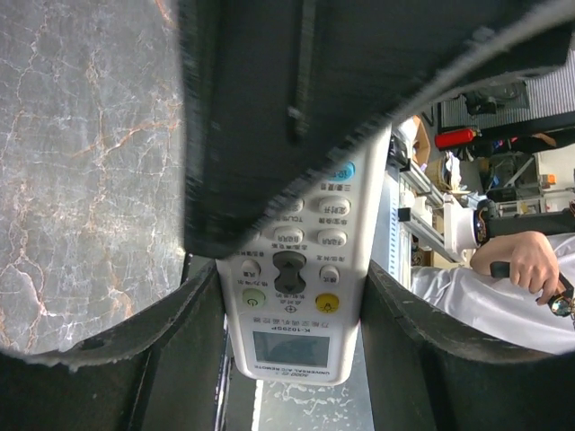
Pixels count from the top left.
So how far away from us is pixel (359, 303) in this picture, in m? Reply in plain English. From the lens, pixel (359, 303) is about 0.124 m away.
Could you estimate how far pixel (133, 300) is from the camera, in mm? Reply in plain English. Measured from the camera, pixel (133, 300) is 319 mm away.
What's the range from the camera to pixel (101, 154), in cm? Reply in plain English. From the lens, pixel (101, 154) is about 31.0 cm away.
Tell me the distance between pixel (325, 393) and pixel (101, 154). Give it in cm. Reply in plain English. In the real scene, pixel (325, 393) and pixel (101, 154) are separated by 41.0 cm, point to point.
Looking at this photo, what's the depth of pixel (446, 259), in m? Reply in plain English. In this image, the depth of pixel (446, 259) is roughly 1.057 m.
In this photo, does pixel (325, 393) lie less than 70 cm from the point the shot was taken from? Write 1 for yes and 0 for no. 1
